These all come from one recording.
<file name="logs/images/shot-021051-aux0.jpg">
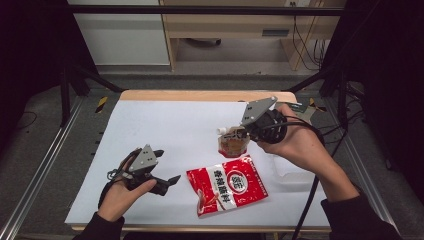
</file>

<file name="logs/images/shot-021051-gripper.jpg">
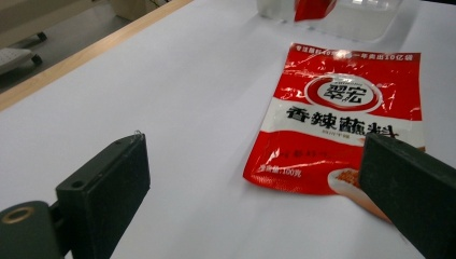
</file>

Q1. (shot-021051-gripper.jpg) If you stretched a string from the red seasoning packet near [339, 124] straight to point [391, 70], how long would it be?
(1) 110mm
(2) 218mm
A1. (1) 110mm

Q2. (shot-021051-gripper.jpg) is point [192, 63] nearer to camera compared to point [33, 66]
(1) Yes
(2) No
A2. (1) Yes

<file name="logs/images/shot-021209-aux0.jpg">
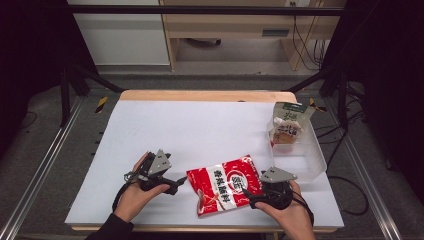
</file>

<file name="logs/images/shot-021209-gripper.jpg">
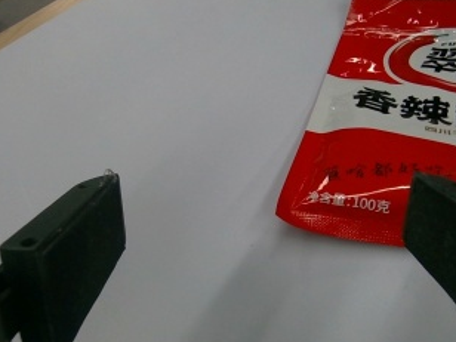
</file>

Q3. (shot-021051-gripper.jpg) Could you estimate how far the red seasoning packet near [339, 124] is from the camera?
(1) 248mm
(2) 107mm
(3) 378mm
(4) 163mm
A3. (1) 248mm

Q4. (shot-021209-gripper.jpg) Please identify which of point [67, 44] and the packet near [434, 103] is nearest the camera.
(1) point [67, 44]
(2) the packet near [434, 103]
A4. (2) the packet near [434, 103]

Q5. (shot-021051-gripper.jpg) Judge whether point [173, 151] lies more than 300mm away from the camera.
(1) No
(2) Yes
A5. (1) No

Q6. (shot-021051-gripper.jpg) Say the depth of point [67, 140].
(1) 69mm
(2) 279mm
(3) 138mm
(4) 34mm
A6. (2) 279mm

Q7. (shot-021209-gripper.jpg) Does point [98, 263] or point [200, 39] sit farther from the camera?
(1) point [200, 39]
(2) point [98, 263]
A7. (1) point [200, 39]

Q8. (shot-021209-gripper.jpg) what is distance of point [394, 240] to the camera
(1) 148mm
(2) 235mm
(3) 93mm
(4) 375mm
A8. (1) 148mm

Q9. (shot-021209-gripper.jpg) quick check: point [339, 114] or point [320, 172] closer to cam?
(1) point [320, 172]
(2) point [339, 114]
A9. (1) point [320, 172]

